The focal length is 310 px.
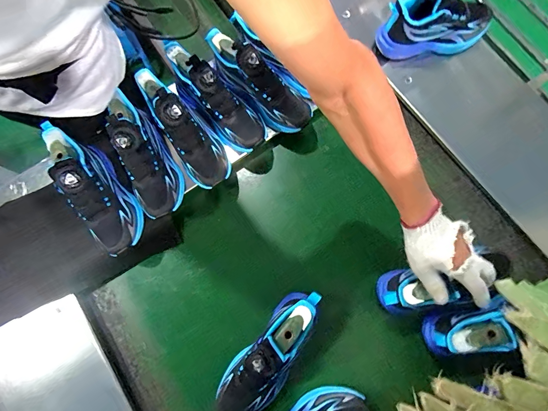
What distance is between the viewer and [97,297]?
60.7 cm

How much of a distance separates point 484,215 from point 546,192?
174 mm

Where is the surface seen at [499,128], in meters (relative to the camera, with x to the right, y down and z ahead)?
(0.509, -0.174, 0.698)

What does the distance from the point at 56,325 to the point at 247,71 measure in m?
0.587

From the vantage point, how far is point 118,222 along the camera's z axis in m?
0.556

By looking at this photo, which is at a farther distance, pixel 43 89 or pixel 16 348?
pixel 16 348

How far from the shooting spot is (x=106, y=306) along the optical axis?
1.978 feet

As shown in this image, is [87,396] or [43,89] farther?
[87,396]

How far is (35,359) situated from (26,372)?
0.081ft

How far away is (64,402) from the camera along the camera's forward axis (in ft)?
1.794

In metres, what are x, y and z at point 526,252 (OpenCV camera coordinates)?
(0.484, 0.091, 0.594)

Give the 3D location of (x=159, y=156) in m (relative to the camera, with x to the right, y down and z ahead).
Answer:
(-0.217, -0.094, 0.588)

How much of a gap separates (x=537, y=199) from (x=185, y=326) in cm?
79.8

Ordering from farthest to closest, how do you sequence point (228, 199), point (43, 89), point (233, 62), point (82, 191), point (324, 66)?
point (228, 199), point (233, 62), point (82, 191), point (43, 89), point (324, 66)

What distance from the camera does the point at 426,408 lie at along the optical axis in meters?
0.488

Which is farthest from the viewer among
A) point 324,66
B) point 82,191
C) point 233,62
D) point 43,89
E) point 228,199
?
point 228,199

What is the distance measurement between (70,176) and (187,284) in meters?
0.284

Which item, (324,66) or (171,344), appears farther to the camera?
(171,344)

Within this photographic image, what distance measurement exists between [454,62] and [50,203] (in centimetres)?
91.6

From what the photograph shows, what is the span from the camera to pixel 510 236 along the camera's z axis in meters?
0.605

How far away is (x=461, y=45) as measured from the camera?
2.204 ft

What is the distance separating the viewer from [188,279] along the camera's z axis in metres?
0.621

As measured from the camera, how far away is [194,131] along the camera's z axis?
0.586m
